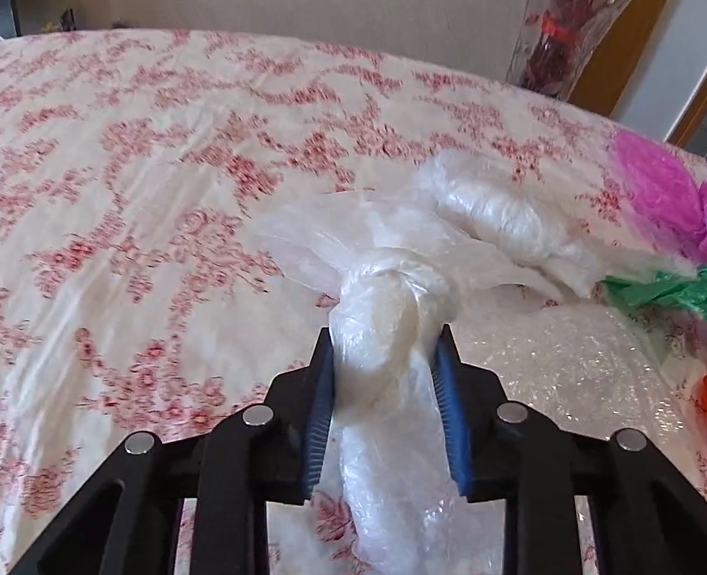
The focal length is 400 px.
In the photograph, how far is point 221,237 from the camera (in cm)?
19.2

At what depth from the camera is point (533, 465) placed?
0.204 ft

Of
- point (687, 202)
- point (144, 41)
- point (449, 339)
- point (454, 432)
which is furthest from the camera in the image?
point (144, 41)

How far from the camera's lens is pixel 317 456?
8.3 cm

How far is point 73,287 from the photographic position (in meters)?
0.163

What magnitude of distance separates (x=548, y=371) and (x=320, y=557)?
0.347ft

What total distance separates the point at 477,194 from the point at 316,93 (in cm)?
16.5

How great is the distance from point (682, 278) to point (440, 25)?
684 mm

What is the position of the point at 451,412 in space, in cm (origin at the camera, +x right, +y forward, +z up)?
(2.1, 8.5, -2.8)

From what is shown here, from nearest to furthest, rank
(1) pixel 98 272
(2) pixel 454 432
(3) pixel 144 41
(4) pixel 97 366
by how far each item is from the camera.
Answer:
(2) pixel 454 432 → (4) pixel 97 366 → (1) pixel 98 272 → (3) pixel 144 41

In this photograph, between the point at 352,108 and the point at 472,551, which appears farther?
the point at 352,108

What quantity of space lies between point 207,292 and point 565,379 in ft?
0.500

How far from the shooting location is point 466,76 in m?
0.329

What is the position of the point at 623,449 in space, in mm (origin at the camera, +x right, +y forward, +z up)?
(52, 61, -34)

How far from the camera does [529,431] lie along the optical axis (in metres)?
0.071

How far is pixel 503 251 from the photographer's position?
6.80 inches

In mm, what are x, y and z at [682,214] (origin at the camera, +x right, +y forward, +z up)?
(240, 216, 45)

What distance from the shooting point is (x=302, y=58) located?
30.8cm

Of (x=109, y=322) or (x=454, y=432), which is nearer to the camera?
(x=454, y=432)

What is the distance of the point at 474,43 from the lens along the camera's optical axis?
0.648m

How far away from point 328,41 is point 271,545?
82.1 centimetres

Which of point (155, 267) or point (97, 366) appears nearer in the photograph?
point (97, 366)
